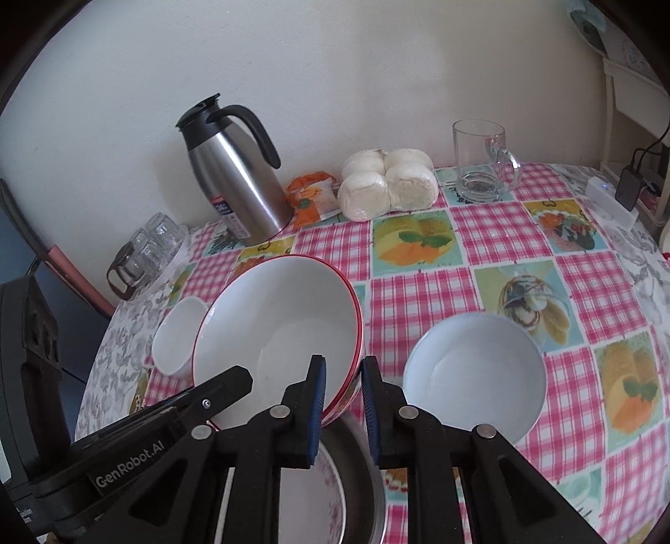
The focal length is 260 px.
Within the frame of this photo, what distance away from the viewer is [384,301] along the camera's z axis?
28.9 centimetres

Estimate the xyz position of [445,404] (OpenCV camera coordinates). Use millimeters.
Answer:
(85, 88, 182)

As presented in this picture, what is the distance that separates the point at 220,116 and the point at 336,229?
0.860 feet

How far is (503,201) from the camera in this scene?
0.322 meters

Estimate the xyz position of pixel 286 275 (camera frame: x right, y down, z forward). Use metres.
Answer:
(-0.035, -0.013, 0.166)

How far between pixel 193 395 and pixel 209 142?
368mm

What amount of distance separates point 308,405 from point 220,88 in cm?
56.0

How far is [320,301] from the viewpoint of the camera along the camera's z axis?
0.545 ft

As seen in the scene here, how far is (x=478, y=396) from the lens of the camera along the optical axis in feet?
0.576

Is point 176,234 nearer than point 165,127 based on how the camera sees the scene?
No

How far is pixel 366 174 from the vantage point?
0.332 metres

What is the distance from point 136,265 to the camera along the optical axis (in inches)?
20.33

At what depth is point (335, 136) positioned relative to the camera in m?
0.430

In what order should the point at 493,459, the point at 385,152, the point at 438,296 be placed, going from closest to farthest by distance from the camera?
1. the point at 493,459
2. the point at 438,296
3. the point at 385,152

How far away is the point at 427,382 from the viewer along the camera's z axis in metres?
0.191

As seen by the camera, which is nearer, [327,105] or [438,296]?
[438,296]

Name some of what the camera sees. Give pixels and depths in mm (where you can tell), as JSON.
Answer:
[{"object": "orange snack packet", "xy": [312, 199], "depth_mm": 395}, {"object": "steel thermos jug", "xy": [239, 180], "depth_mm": 358}, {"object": "pink checked cloth", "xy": [494, 234], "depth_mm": 286}, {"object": "wider pale bowl", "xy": [475, 375], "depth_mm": 185}, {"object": "glass mug", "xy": [482, 163]}]

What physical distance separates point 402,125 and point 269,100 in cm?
25.6
